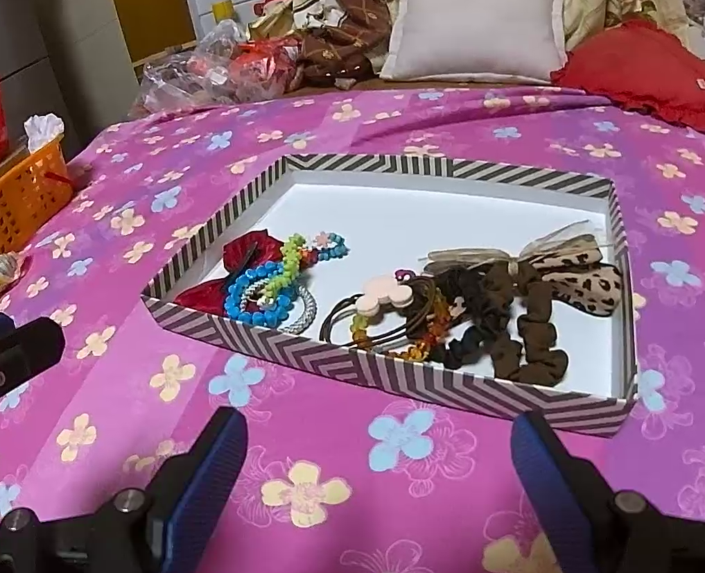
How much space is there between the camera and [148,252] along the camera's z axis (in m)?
0.414

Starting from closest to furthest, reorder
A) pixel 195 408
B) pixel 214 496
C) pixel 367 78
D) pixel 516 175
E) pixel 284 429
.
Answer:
pixel 214 496 → pixel 284 429 → pixel 195 408 → pixel 516 175 → pixel 367 78

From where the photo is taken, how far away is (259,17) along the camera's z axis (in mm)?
968

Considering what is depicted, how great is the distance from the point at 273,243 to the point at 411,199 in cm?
13.3

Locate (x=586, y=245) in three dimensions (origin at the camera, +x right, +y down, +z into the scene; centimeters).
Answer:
(14.9, -2.8, 24.2)

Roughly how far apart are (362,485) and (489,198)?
0.894 ft

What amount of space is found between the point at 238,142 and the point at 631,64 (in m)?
0.673

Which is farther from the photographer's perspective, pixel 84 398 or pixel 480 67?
pixel 480 67

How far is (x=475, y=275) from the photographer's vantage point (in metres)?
0.255

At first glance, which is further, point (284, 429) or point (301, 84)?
point (301, 84)

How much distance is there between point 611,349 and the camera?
0.730ft

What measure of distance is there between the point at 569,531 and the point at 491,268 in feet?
0.669

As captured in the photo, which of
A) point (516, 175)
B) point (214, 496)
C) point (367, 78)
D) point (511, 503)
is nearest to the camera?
point (214, 496)

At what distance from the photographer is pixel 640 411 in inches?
7.45

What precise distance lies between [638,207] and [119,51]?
1726 millimetres

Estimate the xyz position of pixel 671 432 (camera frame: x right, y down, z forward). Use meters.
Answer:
(0.174, 0.079, 0.174)

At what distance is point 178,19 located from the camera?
1125 mm

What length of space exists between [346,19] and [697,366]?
982mm

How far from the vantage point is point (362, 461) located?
0.680 ft

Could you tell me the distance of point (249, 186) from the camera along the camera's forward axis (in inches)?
15.45

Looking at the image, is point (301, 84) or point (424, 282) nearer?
point (424, 282)

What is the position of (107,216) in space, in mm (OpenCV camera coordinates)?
(-344, -99, 518)

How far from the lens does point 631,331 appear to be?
191mm
